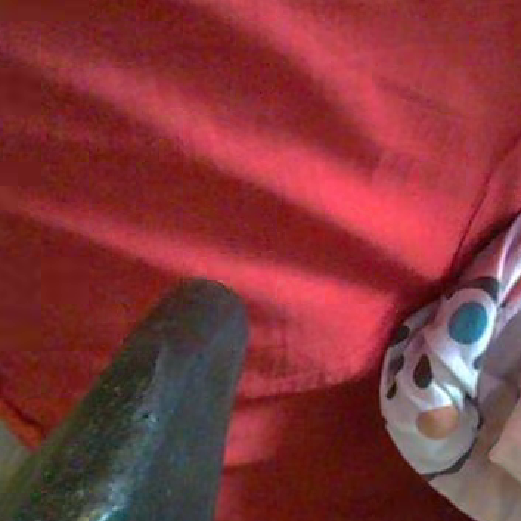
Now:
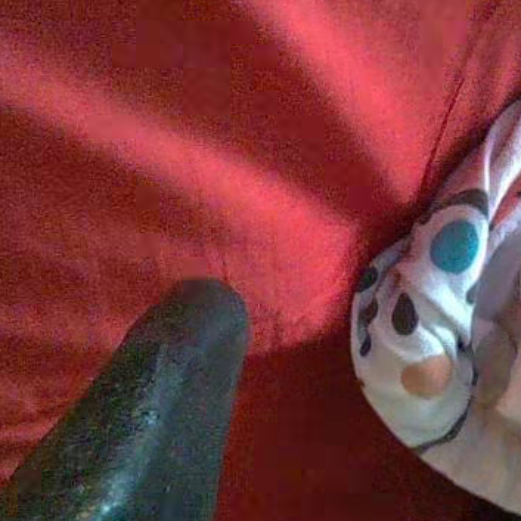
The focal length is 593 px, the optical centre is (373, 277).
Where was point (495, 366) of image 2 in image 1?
[499, 414]
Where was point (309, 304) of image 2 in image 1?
[349, 357]
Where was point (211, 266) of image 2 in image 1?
[275, 337]
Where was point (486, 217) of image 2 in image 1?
[495, 301]
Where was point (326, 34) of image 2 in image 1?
[364, 200]
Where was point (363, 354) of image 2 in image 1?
[389, 398]
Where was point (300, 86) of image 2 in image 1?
[345, 230]
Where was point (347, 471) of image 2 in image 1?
[374, 483]
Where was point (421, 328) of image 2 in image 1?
[434, 384]
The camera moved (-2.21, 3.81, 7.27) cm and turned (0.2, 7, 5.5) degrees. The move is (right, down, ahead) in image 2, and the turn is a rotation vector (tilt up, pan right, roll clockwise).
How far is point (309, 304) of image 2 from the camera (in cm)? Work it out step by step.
Match in image 1: (349, 357)
Lens distortion: small
Without the rotation = (349, 357) rotated by (-0.2, -7, -5.5) degrees = (284, 366)
Shift in y = 366 − 304 = 62 px
Pixels from centre = 366 − 277 = 89 px
Depth = (focal length × move down − pixels from centre × move ahead) / shift = (593 × 3.81 − 89 × 7.27) / 62 = (2259.33 − 647.03) / 62 = 1612.3 / 62 = 26.0 cm
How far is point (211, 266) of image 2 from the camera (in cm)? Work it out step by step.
Match in image 1: (275, 337)
Lens distortion: small
Without the rotation = (275, 337) rotated by (-0.2, -7, -5.5) degrees = (205, 354)
Shift in y = 354 − 266 = 88 px
Pixels from centre = 354 − 277 = 77 px
Depth = (focal length × move down − pixels from centre × move ahead) / shift = (593 × 3.81 − 77 × 7.27) / 88 = (2259.33 − 559.79) / 88 = 1699.54 / 88 = 19.3 cm
